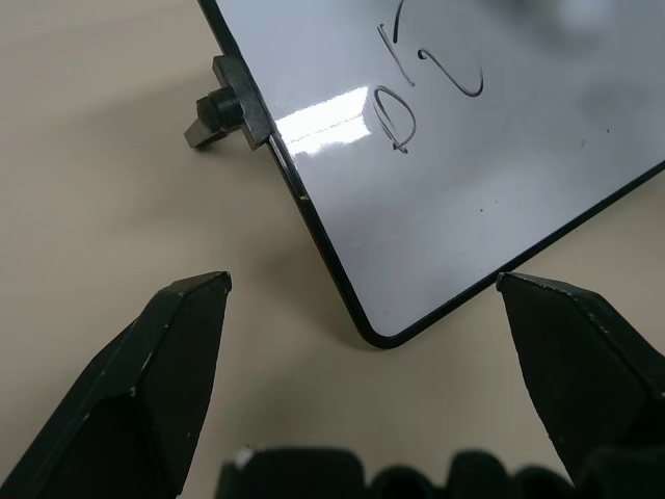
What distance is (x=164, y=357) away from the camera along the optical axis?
0.066 meters

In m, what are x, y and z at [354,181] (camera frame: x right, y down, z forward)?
(0.009, -0.027, 0.157)

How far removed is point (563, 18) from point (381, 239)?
14.5 centimetres

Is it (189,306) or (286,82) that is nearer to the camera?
(189,306)

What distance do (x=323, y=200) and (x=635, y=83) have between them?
18.3cm

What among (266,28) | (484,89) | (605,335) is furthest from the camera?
(484,89)

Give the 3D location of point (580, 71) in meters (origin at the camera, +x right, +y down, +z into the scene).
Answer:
(0.121, -0.088, 0.196)

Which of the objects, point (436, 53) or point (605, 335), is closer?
point (605, 335)

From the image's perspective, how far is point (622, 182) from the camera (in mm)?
204

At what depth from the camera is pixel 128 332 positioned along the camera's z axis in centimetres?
6.9

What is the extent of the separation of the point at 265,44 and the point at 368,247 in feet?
0.275

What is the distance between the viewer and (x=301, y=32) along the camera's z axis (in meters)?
0.152

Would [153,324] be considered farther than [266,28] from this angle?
No

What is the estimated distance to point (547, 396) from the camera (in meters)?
0.082

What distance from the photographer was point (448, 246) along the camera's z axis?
169mm

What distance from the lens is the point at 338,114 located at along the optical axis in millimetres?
156

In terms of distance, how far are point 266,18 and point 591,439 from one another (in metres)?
0.157

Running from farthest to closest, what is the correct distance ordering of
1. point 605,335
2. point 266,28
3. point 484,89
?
point 484,89, point 266,28, point 605,335

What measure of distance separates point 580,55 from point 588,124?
1.32 inches

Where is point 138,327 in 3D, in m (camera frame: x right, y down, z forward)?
(-0.032, 0.013, 0.069)

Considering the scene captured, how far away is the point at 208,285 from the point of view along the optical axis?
0.090 meters

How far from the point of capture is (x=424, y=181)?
0.167 m

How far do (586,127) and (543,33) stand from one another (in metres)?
0.049
